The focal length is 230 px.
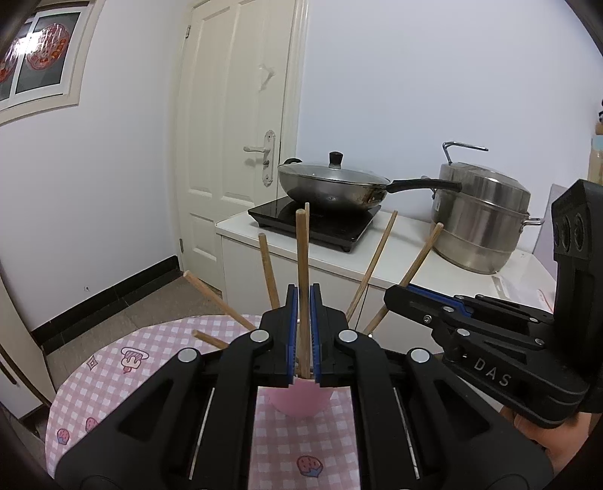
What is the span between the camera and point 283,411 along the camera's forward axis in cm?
21.7

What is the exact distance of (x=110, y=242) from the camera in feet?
3.600

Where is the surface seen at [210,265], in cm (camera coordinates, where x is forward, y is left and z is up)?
(145.6, 61.5, -21.8)

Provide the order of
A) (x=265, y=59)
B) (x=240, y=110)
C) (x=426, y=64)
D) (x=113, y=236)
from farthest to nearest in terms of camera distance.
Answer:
1. (x=113, y=236)
2. (x=240, y=110)
3. (x=265, y=59)
4. (x=426, y=64)

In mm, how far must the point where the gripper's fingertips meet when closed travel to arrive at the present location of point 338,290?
343

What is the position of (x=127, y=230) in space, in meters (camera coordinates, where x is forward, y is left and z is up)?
(1.204, 1.137, 0.016)

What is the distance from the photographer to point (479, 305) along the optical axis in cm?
12.2

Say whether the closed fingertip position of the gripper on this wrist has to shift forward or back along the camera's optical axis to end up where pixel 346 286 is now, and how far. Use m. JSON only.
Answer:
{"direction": "forward", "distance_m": 0.315}

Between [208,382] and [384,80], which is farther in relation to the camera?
[384,80]

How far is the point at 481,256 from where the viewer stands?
42.3cm

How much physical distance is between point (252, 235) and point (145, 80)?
135.3 cm

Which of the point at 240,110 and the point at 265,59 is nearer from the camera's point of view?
the point at 265,59

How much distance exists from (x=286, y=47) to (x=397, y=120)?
57.8 centimetres

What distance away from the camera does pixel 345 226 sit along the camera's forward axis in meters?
0.539

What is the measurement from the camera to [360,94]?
738 millimetres

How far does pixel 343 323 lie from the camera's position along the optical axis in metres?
0.089

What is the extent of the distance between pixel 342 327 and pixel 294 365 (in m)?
0.026

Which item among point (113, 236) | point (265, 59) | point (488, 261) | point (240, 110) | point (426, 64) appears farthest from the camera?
point (113, 236)

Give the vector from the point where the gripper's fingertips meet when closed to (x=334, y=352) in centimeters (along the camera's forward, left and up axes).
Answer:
(-5.8, -1.1, -0.7)

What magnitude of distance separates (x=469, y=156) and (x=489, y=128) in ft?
0.471

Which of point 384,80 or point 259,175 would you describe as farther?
point 259,175

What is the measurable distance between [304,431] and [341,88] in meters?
0.975

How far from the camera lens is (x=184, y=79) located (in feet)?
3.570

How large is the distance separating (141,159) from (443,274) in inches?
63.42

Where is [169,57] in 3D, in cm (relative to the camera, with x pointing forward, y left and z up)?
(101.9, 88.6, 116.3)

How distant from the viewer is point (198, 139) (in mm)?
1171

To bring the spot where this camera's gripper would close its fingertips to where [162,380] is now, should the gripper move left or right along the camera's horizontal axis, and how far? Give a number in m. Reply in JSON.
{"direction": "left", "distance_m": 0.043}
